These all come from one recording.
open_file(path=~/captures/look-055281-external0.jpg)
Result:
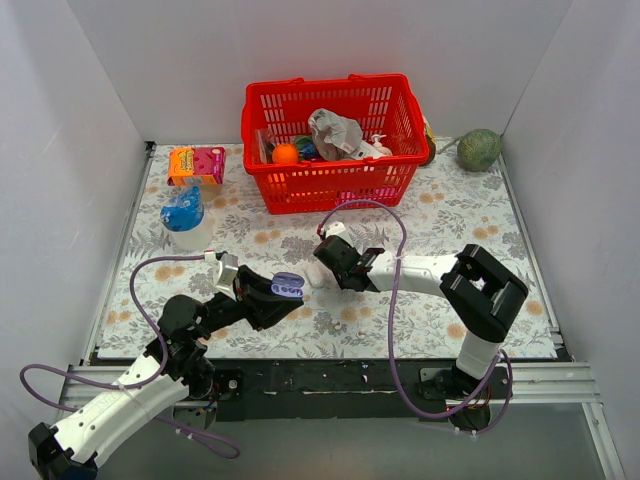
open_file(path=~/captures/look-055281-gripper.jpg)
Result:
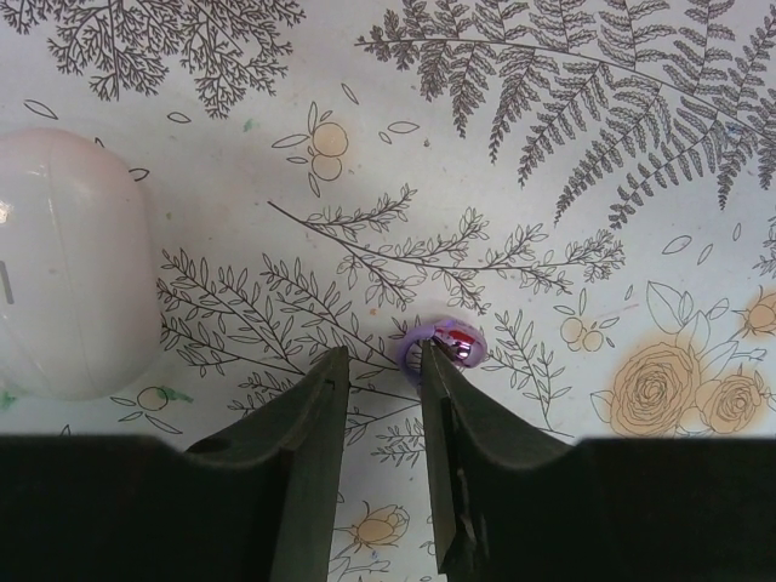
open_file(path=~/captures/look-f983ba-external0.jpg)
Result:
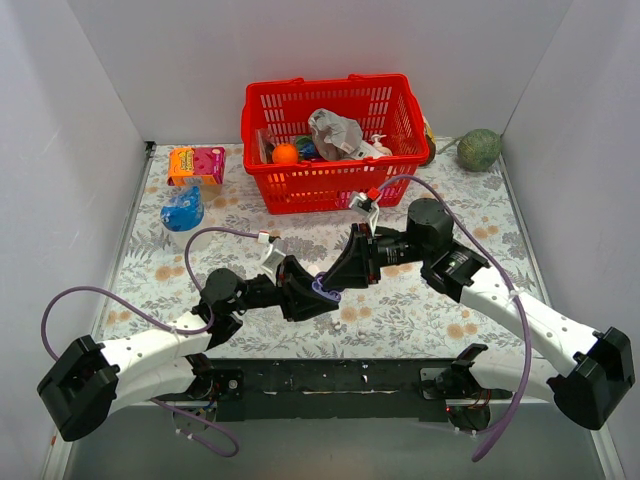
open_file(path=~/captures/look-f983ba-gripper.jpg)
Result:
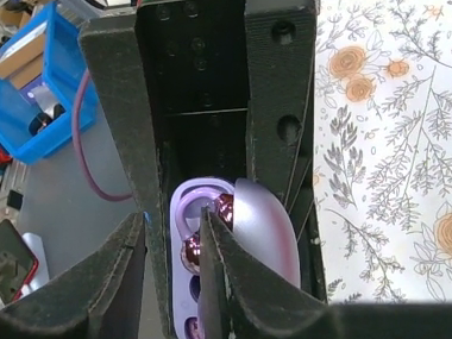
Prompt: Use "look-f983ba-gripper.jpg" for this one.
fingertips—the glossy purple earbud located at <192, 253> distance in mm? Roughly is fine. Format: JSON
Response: {"estimate_mm": 20}

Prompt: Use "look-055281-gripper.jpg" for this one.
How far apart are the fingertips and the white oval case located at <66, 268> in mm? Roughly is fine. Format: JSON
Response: {"estimate_mm": 87}

